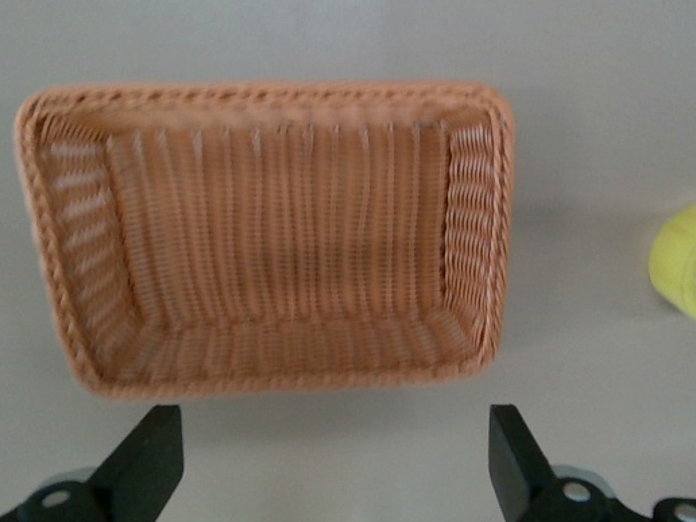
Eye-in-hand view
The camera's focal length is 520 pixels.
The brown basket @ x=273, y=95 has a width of 238 millimetres.
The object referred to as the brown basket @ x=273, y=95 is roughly 340 millimetres long.
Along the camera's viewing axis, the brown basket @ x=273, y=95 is 353 millimetres out.
